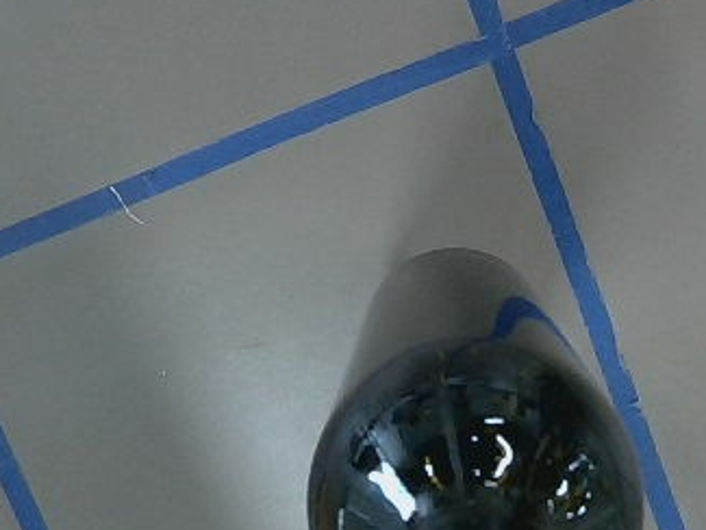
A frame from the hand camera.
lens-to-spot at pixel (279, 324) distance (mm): 396
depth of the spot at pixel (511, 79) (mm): 376
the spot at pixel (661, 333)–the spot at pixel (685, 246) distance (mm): 35
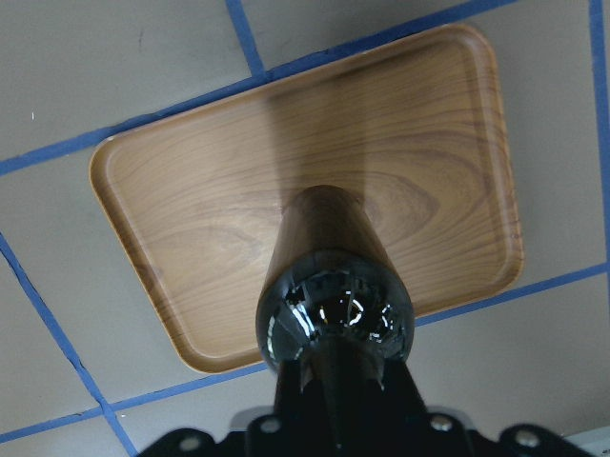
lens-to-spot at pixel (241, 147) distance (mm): 336
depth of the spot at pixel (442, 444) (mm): 109
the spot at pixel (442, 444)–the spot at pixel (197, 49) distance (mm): 293
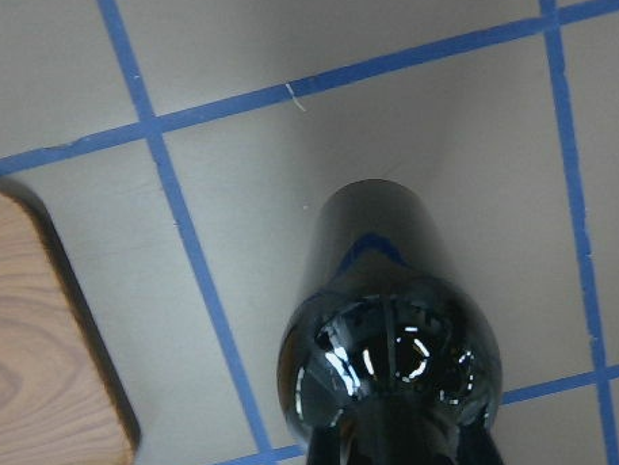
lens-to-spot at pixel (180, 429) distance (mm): 440
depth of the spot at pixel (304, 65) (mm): 367
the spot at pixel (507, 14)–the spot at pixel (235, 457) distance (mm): 341
